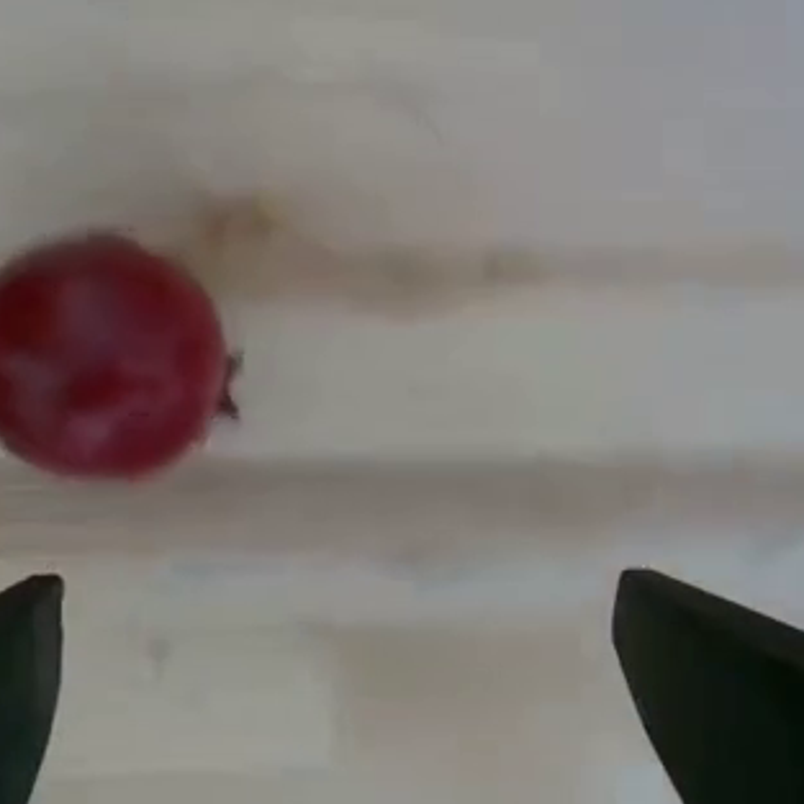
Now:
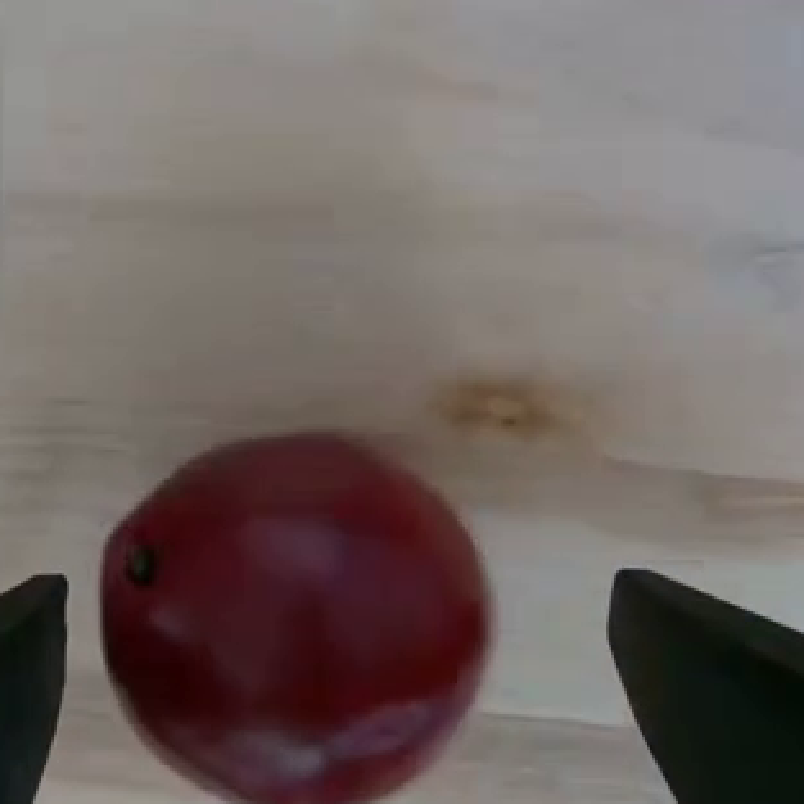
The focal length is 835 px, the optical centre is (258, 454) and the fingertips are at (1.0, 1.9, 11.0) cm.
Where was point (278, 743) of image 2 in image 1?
[81, 423]
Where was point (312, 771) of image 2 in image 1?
[101, 441]
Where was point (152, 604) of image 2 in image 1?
out of view
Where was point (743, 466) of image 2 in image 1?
[405, 243]
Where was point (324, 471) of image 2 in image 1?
[99, 254]
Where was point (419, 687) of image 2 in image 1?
[163, 382]
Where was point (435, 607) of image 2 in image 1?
[176, 337]
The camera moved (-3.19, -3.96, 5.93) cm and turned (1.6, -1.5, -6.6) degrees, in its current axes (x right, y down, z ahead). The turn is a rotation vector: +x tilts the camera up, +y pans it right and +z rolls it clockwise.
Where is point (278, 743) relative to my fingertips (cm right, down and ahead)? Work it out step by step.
In image 1: (81, 423)
Lens distortion: small
Without the rotation = (81, 423) rotated by (-1.6, 1.5, 6.6) degrees = (107, 428)
Parallax in y = 428 − 743 = -315 px
Pixels from centre = 428 − 454 = -26 px
Depth = (focal length × move down − pixels from centre × move ahead) / parallax = (835 × (-3.96) − (-26) × 5.93) / (-315) = (-3306.6 − (-154.18)) / (-315) = -3152.42 / (-315) = 10.0 cm
Right of the camera = (x − centre x) × depth / focal length = (278 − 258) × 10.0 / 835 = 0.2 cm
Down from the camera = (y − centre y) × depth / focal length = (743 − 454) × 10.0 / 835 = 3.5 cm
Offset = (right, down, depth) − fingertips = (0.2, 3.5, 10.0) − (1.0, 1.9, 11.0) = (-0.8, 1.6, -1.0) cm
Between the fingers? maybe
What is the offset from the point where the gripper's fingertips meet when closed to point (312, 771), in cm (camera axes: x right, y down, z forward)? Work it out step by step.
In image 1: (101, 441)
Lens distortion: small
Without the rotation = (101, 441) rotated by (-1.6, 1.5, 6.6) degrees = (125, 448)
Parallax in y = 448 − 771 = -323 px
Pixels from centre = 448 − 454 = -6 px
Depth = (focal length × move down − pixels from centre × move ahead) / parallax = (835 × (-3.96) − (-6) × 5.93) / (-323) = (-3306.6 − (-35.58)) / (-323) = -3271.02 / (-323) = 10.1 cm
Right of the camera = (x − centre x) × depth / focal length = (312 − 258) × 10.1 / 835 = 0.7 cm
Down from the camera = (y − centre y) × depth / focal length = (771 − 454) × 10.1 / 835 = 3.8 cm
Offset = (right, down, depth) − fingertips = (0.7, 3.8, 10.1) − (1.0, 1.9, 11.0) = (-0.3, 1.9, -0.9) cm
Between the fingers? maybe
